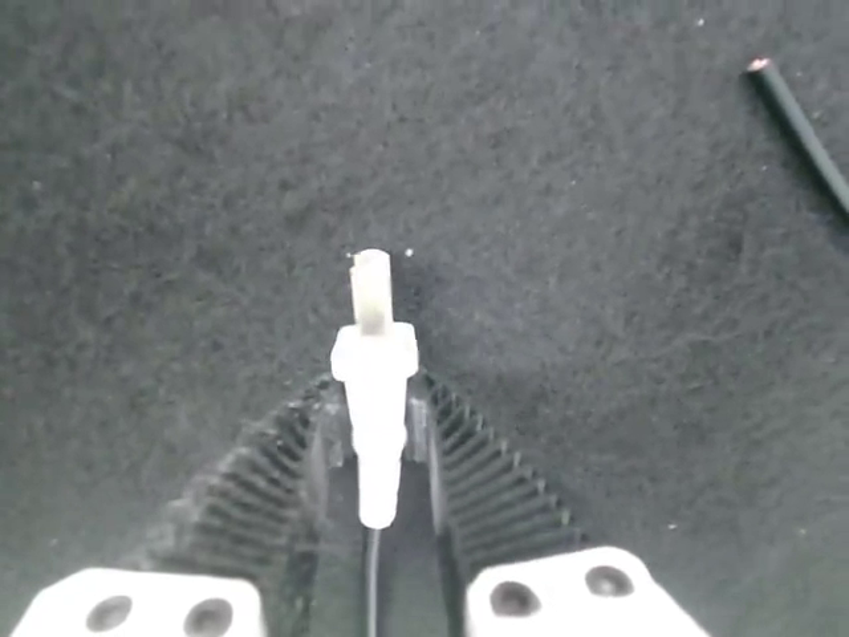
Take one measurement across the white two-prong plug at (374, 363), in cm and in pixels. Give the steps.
Physical span ≈ 5.6 cm
Opposite edges: (374, 250), (374, 528)
Apparent span = 528 - 250 = 278 px
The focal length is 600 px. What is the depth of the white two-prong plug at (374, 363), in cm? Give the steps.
Depth = focal length × physical span / apparent span = 600 × 5.6 / 278 = 12.1 cm
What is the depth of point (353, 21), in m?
0.11
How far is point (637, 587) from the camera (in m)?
0.07
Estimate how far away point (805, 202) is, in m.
0.12
